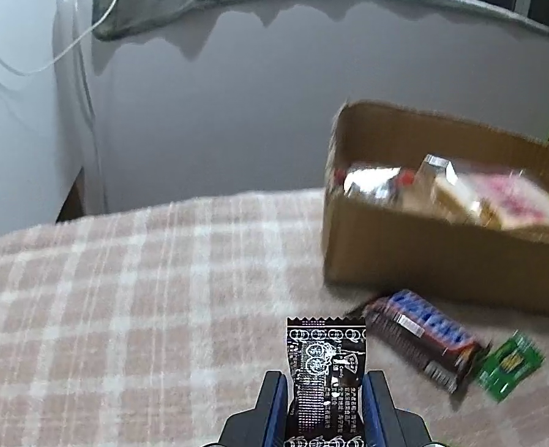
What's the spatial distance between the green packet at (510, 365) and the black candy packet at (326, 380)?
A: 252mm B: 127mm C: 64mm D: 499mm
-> B
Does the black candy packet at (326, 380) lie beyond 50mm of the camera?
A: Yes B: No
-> A
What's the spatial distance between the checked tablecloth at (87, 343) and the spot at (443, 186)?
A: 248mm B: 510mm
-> A
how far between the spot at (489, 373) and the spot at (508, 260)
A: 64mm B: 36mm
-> A
